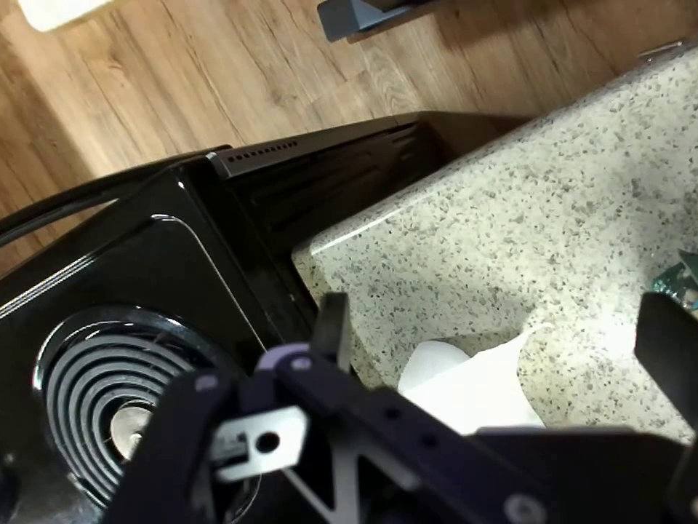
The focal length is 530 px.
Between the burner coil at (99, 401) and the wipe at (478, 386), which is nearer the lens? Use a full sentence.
Out of the wipe at (478, 386) and the burner coil at (99, 401), closest to the camera is the wipe.

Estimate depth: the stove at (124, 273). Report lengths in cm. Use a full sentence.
The camera sees the stove at (124, 273) at a depth of 43.2cm.

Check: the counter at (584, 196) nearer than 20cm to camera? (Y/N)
N

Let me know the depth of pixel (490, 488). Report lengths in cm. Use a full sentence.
Pixel (490, 488) has a depth from the camera of 7.3cm.

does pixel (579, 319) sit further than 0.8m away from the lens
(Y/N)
N

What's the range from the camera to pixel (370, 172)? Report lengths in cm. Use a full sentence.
Pixel (370, 172) is at a depth of 71.0cm.

